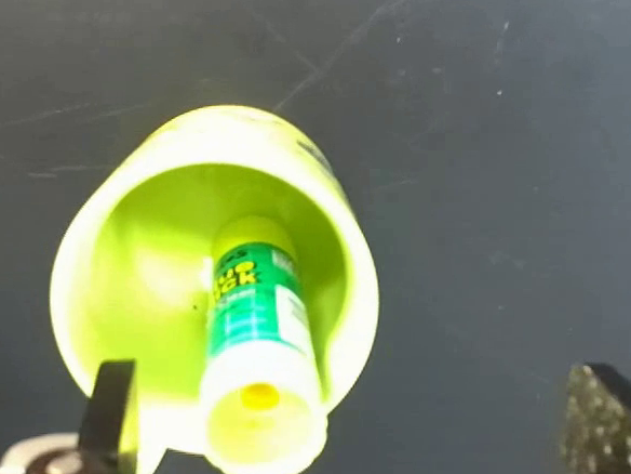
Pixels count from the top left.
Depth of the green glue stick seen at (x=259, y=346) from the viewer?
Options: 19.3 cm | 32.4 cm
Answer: 19.3 cm
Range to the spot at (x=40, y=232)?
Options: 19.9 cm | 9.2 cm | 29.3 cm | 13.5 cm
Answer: 29.3 cm
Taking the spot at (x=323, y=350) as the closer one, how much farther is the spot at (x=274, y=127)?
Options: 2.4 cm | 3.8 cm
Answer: 3.8 cm
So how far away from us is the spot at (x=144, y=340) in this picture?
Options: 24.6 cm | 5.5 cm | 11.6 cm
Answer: 24.6 cm
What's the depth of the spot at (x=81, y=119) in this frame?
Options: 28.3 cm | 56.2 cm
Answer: 28.3 cm
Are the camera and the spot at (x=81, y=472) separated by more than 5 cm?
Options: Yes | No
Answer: Yes
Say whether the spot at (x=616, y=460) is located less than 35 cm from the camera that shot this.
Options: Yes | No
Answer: Yes
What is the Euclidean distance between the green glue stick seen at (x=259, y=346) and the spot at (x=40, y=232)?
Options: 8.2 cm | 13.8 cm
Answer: 13.8 cm
